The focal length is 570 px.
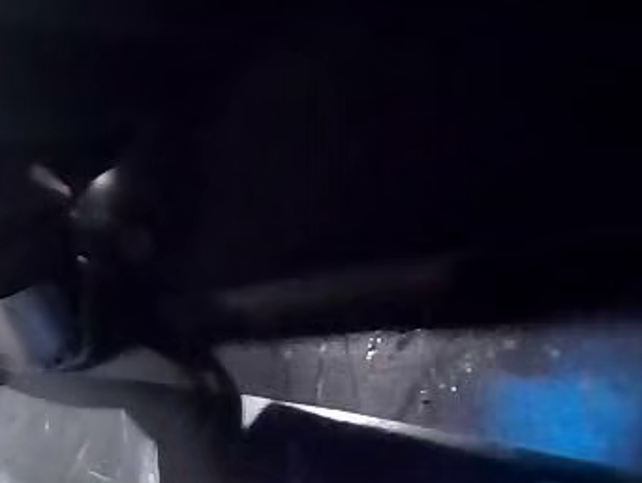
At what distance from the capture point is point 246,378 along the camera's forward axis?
73 millimetres

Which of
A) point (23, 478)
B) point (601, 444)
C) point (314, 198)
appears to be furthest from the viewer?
point (23, 478)

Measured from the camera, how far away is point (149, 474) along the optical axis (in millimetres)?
78

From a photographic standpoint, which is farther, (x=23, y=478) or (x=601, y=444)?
(x=23, y=478)

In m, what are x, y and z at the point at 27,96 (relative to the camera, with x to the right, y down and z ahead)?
(-0.025, -0.012, 0.049)

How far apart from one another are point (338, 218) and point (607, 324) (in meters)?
0.03

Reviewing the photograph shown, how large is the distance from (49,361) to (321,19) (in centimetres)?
5.9

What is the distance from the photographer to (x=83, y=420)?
0.10 m

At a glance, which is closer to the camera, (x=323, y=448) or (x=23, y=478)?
(x=323, y=448)

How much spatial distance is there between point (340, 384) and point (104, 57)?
40mm

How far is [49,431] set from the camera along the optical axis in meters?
0.10

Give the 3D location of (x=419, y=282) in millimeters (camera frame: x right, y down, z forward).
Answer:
(11, 5, 64)

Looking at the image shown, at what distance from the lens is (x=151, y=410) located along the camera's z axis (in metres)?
0.08

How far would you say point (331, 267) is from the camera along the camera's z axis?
70 millimetres

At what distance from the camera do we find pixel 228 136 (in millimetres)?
62

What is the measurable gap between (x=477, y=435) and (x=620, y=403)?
0.039ft

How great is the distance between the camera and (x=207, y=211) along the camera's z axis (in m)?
0.07

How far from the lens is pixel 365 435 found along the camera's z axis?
0.195ft

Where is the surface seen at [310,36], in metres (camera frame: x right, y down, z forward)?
(-0.001, -0.019, 0.057)

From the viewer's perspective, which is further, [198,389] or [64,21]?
[198,389]

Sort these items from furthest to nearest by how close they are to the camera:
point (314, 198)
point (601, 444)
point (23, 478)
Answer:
point (23, 478)
point (314, 198)
point (601, 444)
